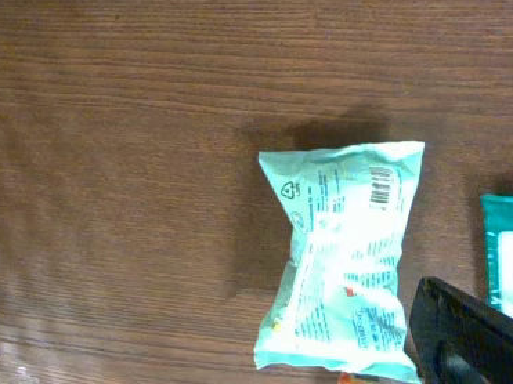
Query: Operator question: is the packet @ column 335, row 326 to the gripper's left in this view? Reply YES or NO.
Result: NO
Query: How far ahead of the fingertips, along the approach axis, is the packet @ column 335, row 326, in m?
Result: about 0.091 m
